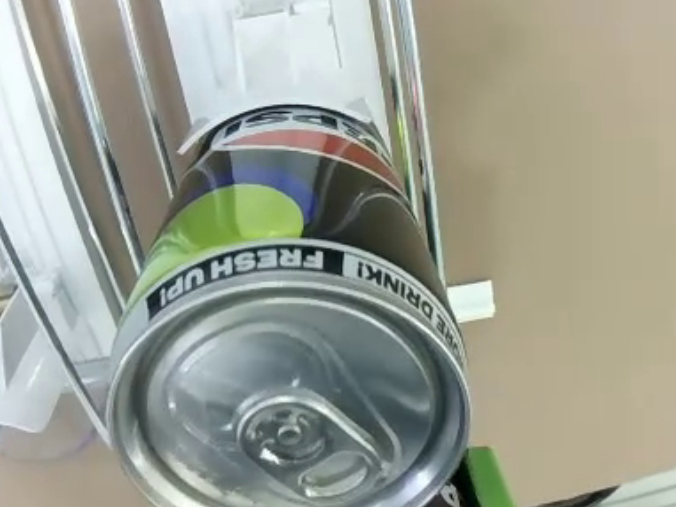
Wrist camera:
Q: At what distance from the camera does pixel (536, 165) appear?
A) 156mm
B) 232mm
A: B)
Q: checking depth order, pixel (462, 149) or pixel (504, 410) nearer the camera?
A) pixel (504, 410)
B) pixel (462, 149)
A: B)
Q: How far off is pixel (190, 208) from whoever took this picture?
A) 326mm
B) 189mm
C) 564mm
D) 109mm
A: D)
